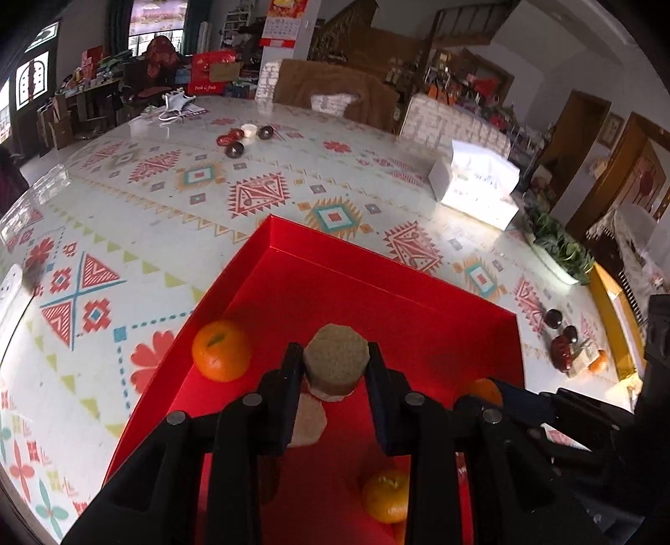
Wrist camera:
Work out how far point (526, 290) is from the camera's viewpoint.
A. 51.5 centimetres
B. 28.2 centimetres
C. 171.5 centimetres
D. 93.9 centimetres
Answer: B.
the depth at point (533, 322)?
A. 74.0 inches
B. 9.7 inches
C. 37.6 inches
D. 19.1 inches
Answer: B.
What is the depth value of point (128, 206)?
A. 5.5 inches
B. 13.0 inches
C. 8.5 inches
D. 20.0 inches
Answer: C.
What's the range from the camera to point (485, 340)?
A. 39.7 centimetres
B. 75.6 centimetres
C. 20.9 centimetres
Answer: C.
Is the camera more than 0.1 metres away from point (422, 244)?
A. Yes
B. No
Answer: A.
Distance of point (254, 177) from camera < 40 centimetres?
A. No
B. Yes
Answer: B.
